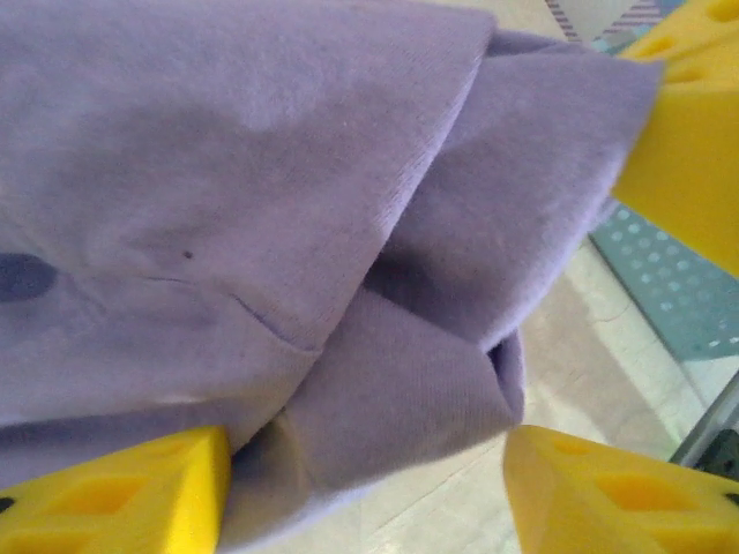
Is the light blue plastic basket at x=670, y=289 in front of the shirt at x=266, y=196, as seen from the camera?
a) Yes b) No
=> b
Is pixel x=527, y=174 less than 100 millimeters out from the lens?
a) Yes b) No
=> a
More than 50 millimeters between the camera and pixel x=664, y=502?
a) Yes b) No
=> a
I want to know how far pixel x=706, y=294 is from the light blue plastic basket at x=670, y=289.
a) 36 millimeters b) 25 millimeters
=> b
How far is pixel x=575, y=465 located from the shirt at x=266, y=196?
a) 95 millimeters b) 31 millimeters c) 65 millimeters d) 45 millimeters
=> c
